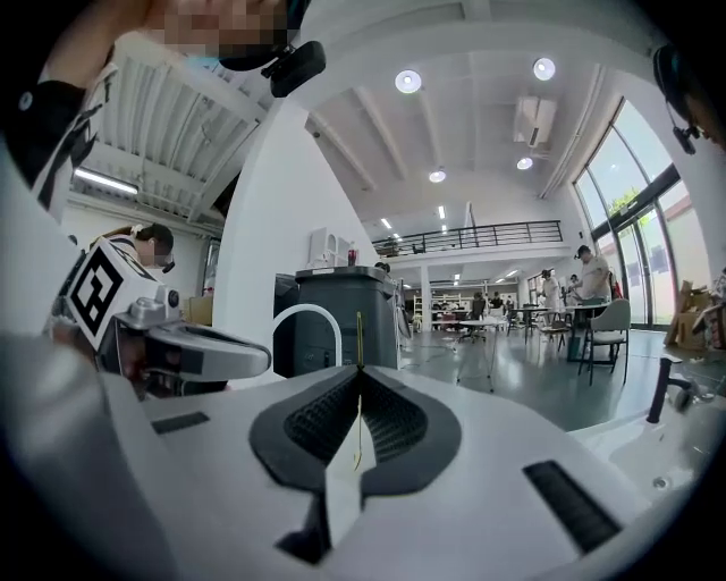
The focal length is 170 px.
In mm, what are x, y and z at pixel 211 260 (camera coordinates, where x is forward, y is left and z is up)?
(1964, 2142, 335)

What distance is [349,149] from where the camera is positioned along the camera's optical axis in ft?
14.906

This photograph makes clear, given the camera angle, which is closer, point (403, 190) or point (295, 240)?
point (295, 240)

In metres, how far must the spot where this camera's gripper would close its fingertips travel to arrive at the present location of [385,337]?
0.795

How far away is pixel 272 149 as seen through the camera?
763mm

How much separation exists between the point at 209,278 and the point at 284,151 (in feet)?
6.762

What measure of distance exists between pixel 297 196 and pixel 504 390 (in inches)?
124.10

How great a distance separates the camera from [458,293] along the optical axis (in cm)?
567.5

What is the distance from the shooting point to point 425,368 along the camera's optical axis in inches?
82.80

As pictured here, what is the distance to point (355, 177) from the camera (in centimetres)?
560.1

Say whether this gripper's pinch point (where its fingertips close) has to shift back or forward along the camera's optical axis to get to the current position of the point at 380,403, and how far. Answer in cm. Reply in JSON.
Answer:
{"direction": "back", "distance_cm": 2.7}

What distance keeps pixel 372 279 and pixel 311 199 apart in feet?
6.439

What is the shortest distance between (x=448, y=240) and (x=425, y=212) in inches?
52.93

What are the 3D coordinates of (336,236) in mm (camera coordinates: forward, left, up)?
(2407, 370, 685)

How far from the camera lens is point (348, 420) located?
88 mm

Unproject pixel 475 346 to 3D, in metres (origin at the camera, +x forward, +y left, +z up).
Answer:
(2.912, -2.254, -1.243)

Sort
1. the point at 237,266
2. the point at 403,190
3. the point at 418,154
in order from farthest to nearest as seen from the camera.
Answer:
1. the point at 403,190
2. the point at 418,154
3. the point at 237,266

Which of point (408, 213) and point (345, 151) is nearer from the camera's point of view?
point (345, 151)

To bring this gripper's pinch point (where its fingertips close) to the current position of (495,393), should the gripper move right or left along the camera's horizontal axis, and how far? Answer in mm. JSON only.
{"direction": "right", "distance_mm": 1253}

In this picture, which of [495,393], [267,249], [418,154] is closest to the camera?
[267,249]

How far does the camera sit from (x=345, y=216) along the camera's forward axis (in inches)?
118.58

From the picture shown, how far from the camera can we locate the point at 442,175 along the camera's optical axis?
4.265m

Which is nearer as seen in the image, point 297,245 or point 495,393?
point 495,393

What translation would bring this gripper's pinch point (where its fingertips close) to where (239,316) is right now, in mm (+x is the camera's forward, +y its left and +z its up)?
(534, 519, -85)

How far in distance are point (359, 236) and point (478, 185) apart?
4.647 meters

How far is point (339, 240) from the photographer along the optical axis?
98.24 inches

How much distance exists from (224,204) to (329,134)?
3.699 metres
